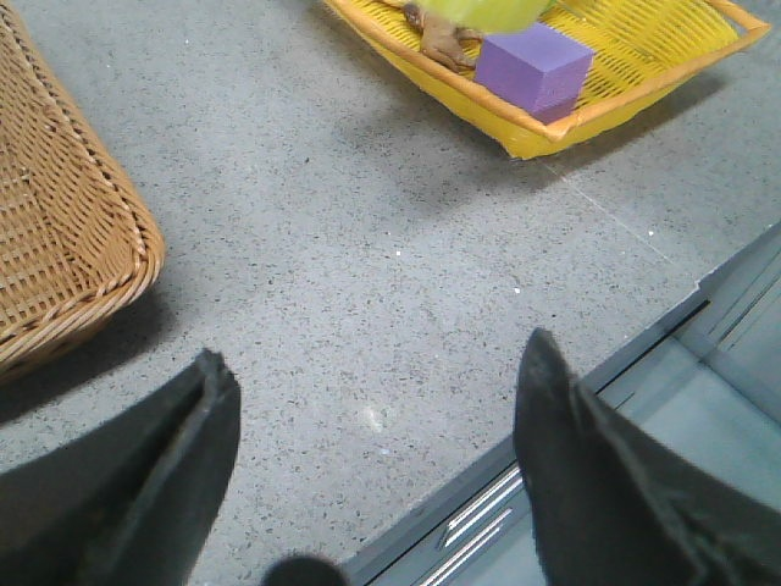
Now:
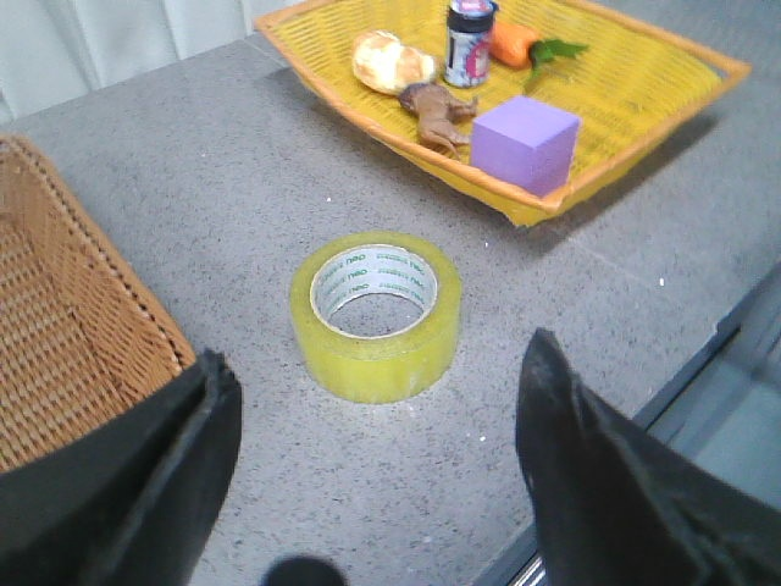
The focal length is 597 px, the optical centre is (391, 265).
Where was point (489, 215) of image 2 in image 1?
[485, 144]
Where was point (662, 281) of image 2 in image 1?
[651, 232]
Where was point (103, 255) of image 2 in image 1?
[67, 117]
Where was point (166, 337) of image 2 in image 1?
[129, 209]
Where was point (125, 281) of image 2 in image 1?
[89, 147]
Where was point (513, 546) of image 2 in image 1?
[468, 467]
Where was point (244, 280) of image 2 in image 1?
[219, 174]
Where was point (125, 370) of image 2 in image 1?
[79, 243]
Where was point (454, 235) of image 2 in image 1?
[446, 159]
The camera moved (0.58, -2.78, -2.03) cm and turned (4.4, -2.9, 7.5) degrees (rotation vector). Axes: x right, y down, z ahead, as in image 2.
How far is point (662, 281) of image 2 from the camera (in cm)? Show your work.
Match in image 1: (651, 232)
Lens distortion: small
Without the rotation = (651, 232) rotated by (-4.4, 2.9, -7.5) degrees = (683, 241)
Parallax in y = 241 - 281 = -40 px
Pixels from centre = 241 - 265 = -24 px
Depth = (focal length * move down - pixels from centre * move ahead) / parallax = (597 * (-2.78) - (-24) * (-2.03)) / (-40) = (-1659.66 - 48.72) / (-40) = -1708.38 / (-40) = 42.7 cm
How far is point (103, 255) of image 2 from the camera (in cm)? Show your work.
Match in image 1: (67, 117)
Lens distortion: small
Without the rotation = (67, 117) rotated by (-4.4, 2.9, -7.5) degrees = (96, 208)
Parallax in y = 208 - 255 = -47 px
Pixels from centre = 208 - 265 = -57 px
Depth = (focal length * move down - pixels from centre * move ahead) / parallax = (597 * (-2.78) - (-57) * (-2.03)) / (-47) = (-1659.66 - 115.71) / (-47) = -1775.37 / (-47) = 37.8 cm
